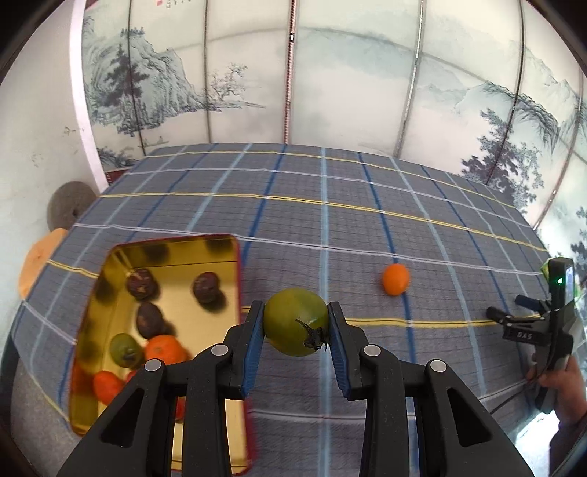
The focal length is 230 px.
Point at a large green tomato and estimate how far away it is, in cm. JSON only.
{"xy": [294, 315], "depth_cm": 10.0}
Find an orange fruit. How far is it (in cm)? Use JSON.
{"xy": [396, 275], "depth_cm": 24.4}
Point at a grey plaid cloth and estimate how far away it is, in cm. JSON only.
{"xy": [318, 219], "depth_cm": 35.2}
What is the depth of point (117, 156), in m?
1.109
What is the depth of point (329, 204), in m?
0.384
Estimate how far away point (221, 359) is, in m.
0.068
